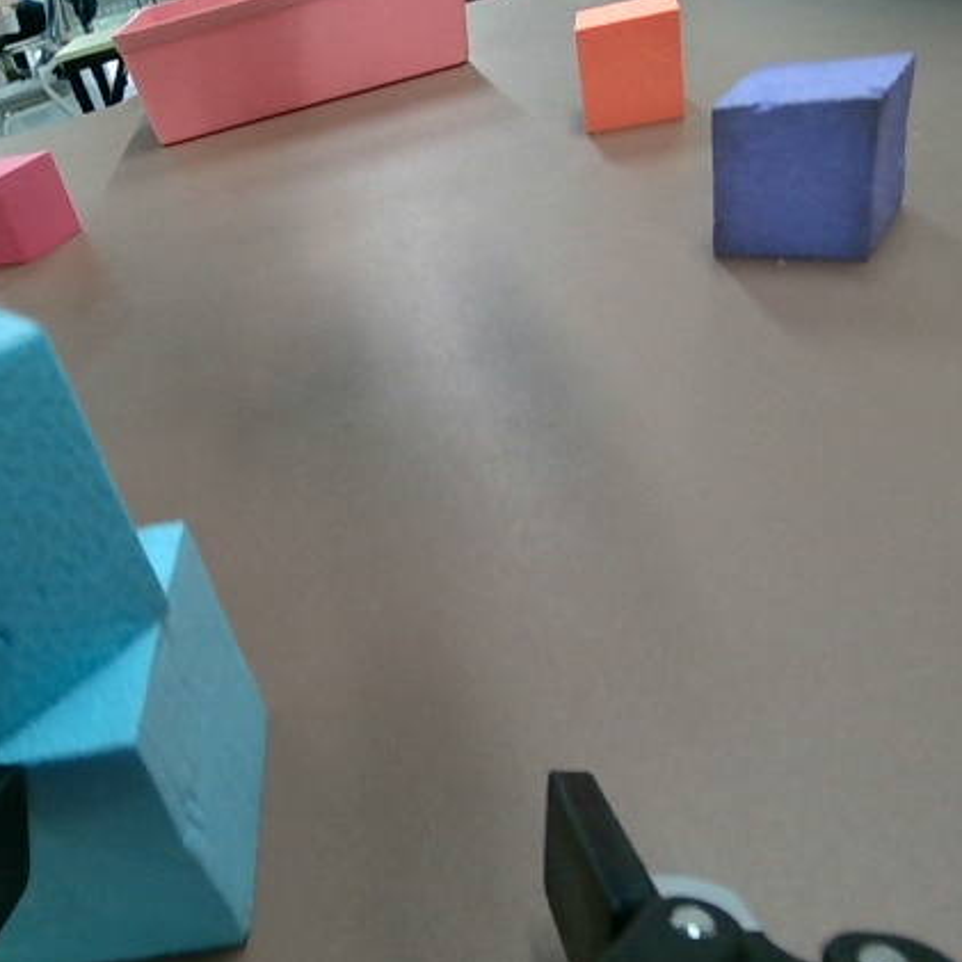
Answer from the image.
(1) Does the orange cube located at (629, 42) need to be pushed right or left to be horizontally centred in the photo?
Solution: Left
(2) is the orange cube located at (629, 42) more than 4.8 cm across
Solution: Yes
